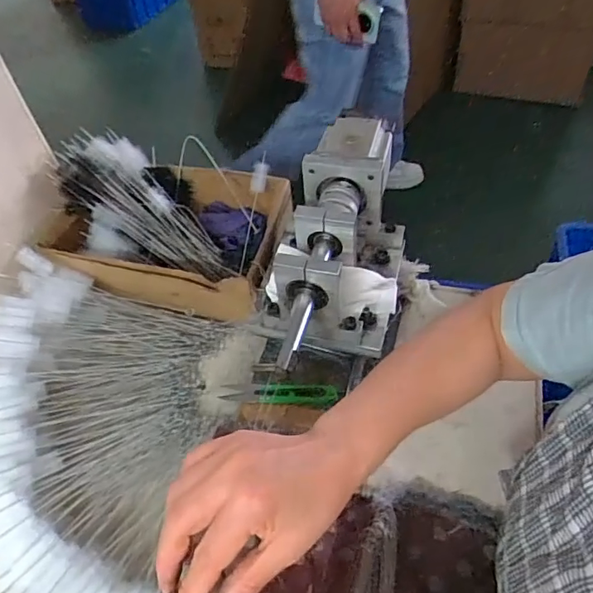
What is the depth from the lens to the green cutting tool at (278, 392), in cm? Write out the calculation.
Edge pixels: (216, 392), (340, 395)
Physical size parallel to the image plane ≈ 12.5 cm
Size in pixels = √((340 − 216)² + (395 − 392)²) = 124 px
Focal length ≈ 510 px
Distance from the camera = focal length × physical size ÷ size in pixels = 510 × 12.5 ÷ 124 = 51.4 cm
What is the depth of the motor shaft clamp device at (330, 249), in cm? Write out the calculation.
Edge pixels: (356, 116), (323, 350)
Physical size parallel to the image plane ≈ 24.8 cm
Size in pixels = √((356 − 323)² + (350 − 116)²) = 236 px
Distance from the camera = focal length × physical size ÷ size in pixels = 510 × 24.8 ÷ 236 = 53.6 cm
